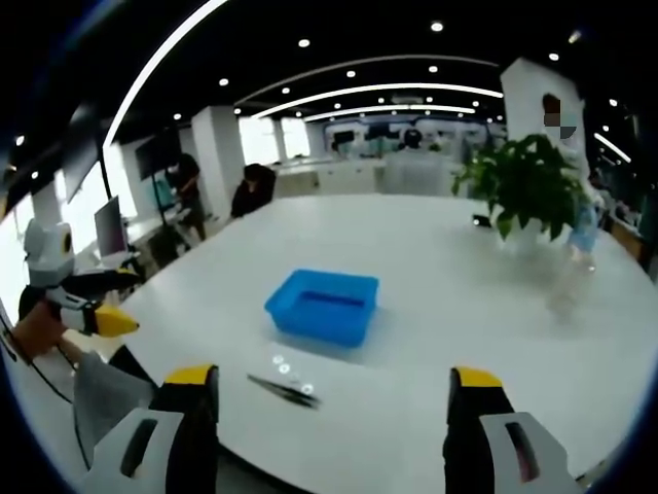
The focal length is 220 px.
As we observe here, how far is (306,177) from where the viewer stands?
348.4 cm

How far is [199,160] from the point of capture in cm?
333.3

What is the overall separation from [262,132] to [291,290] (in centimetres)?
564.5

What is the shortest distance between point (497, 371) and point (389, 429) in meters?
0.18

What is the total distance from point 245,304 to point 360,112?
562.6 centimetres

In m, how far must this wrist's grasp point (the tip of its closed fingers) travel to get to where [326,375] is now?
0.18

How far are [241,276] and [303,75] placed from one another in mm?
4009

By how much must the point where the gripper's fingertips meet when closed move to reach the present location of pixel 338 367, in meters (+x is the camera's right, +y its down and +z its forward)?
(0.006, 0.089, 0.164)

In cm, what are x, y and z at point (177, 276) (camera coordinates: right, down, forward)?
(-52.6, 4.6, 61.2)

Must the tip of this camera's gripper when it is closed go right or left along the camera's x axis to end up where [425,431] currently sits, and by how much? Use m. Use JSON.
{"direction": "right", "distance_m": 0.106}

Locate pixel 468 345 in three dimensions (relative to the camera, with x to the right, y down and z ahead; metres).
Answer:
(0.213, 0.129, 0.276)

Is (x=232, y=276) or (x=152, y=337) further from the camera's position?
(x=232, y=276)

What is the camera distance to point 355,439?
0.19 m

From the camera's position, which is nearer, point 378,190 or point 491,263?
point 491,263

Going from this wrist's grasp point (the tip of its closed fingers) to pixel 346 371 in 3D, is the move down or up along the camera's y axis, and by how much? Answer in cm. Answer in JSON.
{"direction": "down", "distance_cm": 9.2}

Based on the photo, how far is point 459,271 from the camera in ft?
1.45

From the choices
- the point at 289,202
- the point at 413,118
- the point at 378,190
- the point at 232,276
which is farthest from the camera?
the point at 413,118

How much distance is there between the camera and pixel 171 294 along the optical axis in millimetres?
517

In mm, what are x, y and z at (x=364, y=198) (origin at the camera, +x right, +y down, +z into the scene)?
(163, -324, 1053)

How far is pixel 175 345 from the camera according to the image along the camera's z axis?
344 millimetres

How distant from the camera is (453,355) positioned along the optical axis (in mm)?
269

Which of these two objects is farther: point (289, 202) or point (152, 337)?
point (289, 202)

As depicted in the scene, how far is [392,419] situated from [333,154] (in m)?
5.74

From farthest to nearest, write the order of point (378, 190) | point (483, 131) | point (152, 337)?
point (483, 131), point (378, 190), point (152, 337)

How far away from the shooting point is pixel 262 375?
0.29 m

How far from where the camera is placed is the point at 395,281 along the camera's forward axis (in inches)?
17.64

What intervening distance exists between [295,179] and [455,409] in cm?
380.1
